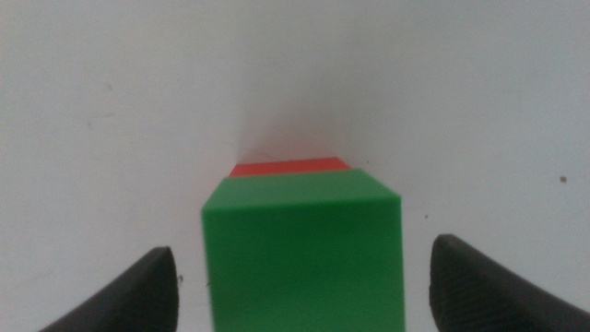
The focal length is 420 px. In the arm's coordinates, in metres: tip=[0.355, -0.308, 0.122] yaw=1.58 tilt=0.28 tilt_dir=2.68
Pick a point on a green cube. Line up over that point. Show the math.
Green cube: at (304, 249)
Going straight down, the gripper lands at: (308, 274)
Gap right in the picture ≈ -0.001 m
Gap up in the picture ≈ 0.007 m
Picture right, in the arm's axes = (cos(yaw), sin(yaw)) = (cos(1.58), sin(1.58)) = (-0.009, 1.000)
Picture up, in the arm's axes = (-sin(yaw), cos(yaw)) = (-1.000, -0.009)
Move = gap right * picture right + gap up * picture up = -0.001 * (-0.009, 1.000) + 0.007 * (-1.000, -0.009) = (-0.007, -0.001) m
Goal = tip + move = (0.355, -0.308) + (-0.007, -0.001) = (0.348, -0.309) m
Distance to move = sqrt((-0.007)^2 + (-0.001)^2) = 0.007 m
Lined up before moving (within 0.02 m)? 0.007 < 0.02, so yes
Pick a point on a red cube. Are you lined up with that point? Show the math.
Red cube: at (288, 166)
Going straight down, the gripper lands at: (308, 274)
Gap right in the picture ≈ 0.002 m
Gap up in the picture ≈ 0.023 m
Picture right, in the arm's axes = (cos(yaw), sin(yaw)) = (cos(1.58), sin(1.58)) = (-0.009, 1.000)
Picture up, in the arm's axes = (-sin(yaw), cos(yaw)) = (-1.000, -0.009)
Move = gap right * picture right + gap up * picture up = 0.002 * (-0.009, 1.000) + 0.023 * (-1.000, -0.009) = (-0.023, 0.002) m
Goal = tip + move = (0.355, -0.308) + (-0.023, 0.002) = (0.332, -0.306) m
Distance to move = sqrt((-0.023)^2 + 0.002^2) = 0.023 m
Lined up (within 0.02 m)? 0.023 >= 0.02, so no
